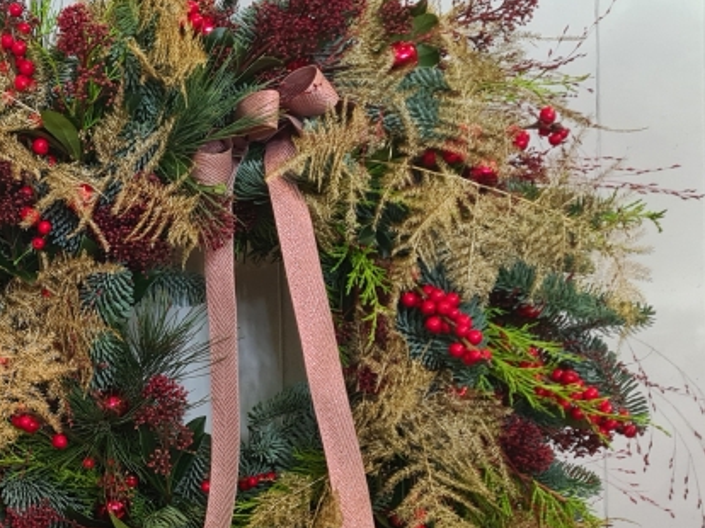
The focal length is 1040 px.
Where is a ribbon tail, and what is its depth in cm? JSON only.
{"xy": [327, 394], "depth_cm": 67.8}
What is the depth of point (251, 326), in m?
0.841
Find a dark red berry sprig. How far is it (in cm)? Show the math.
Location: (584, 402)
Edges: (527, 365), (636, 435)
Span in pixels = √((636 - 527)² + (435 - 365)²) = 130 px
Actual span ≈ 8.4 cm
Distance = focal length × actual span / span in pixels = 1040 × 8.4 / 130 = 67.2 cm
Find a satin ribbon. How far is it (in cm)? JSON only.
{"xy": [315, 358], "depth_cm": 68.1}
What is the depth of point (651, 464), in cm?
86.5
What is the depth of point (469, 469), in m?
0.663
